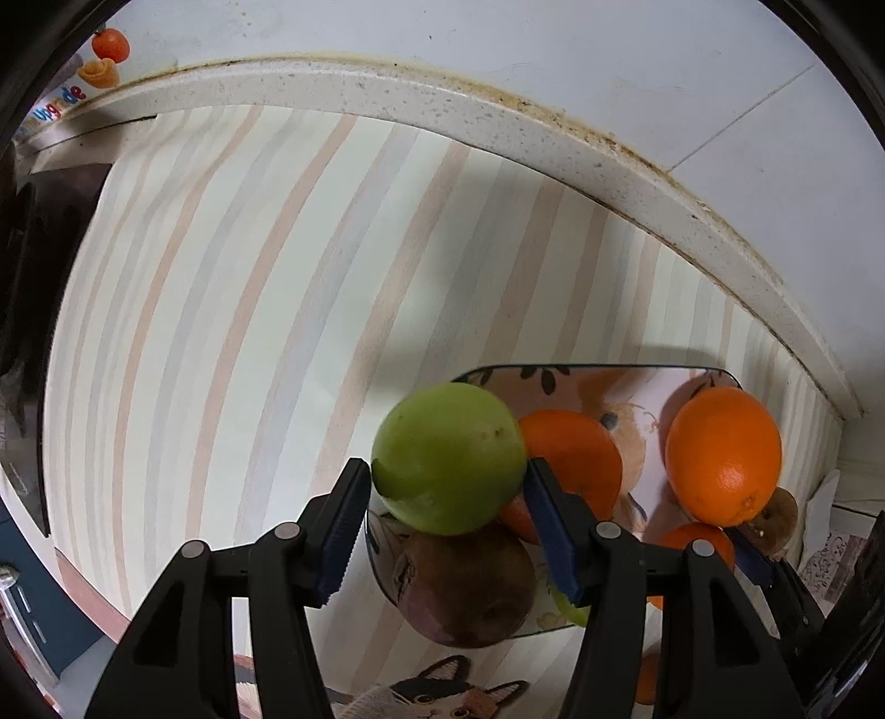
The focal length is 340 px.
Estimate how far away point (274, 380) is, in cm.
16.8
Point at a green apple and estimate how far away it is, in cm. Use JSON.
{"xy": [447, 450], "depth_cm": 9.0}
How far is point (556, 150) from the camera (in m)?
0.16
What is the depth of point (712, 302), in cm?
19.8
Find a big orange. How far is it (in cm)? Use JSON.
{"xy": [723, 440], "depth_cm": 12.5}
